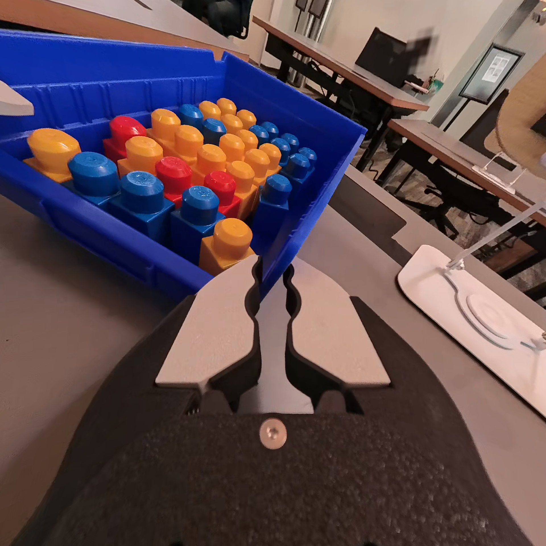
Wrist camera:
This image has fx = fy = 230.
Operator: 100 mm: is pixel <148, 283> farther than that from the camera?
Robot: yep
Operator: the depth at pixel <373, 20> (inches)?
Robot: Maybe 134.5 in.
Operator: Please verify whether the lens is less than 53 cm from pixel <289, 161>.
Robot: yep
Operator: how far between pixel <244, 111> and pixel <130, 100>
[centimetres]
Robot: Best guess: 13.6 cm.
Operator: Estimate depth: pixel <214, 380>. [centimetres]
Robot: Roughly 6.4 cm.
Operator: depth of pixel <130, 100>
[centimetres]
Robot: Roughly 21.3 cm from the viewpoint.
